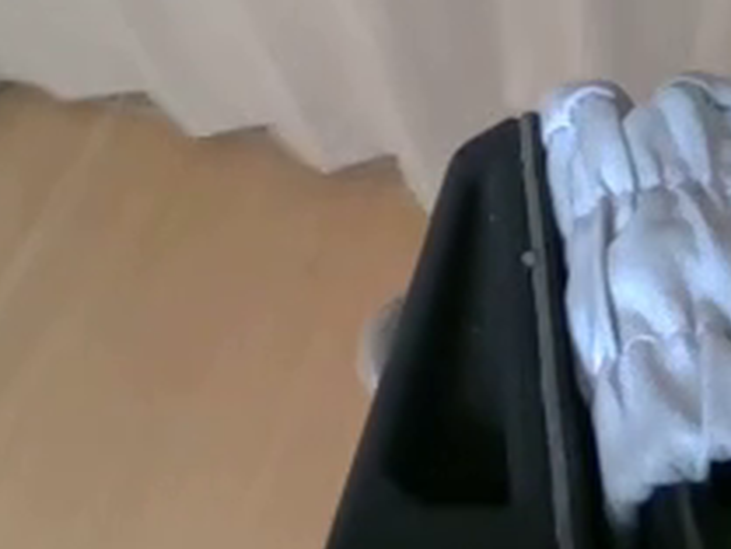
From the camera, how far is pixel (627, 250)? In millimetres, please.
Around 85 millimetres
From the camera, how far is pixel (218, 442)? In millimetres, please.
Around 1346 millimetres
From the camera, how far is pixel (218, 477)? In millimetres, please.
Around 1327 millimetres
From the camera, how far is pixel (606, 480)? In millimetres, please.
Around 78 millimetres
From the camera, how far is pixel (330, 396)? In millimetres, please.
Around 1338 millimetres
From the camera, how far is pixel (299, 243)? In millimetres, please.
Around 1439 millimetres
